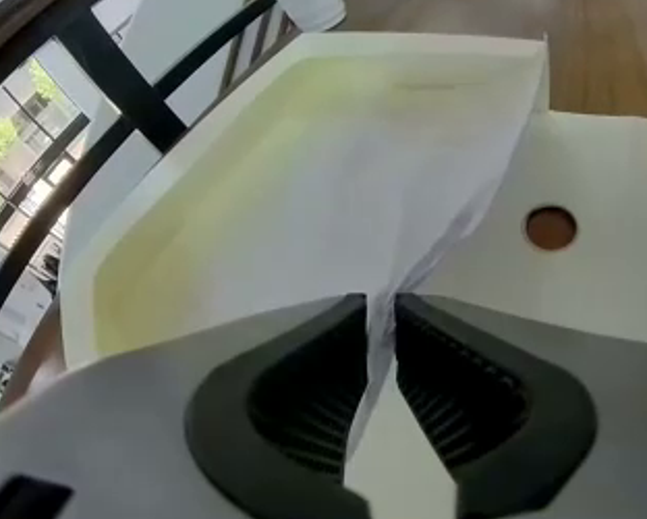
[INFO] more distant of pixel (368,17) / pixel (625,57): Pixel (368,17).
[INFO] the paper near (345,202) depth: 20.5 centimeters.
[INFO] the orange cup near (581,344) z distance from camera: Not in view.
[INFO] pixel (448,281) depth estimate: 15.1 centimeters.
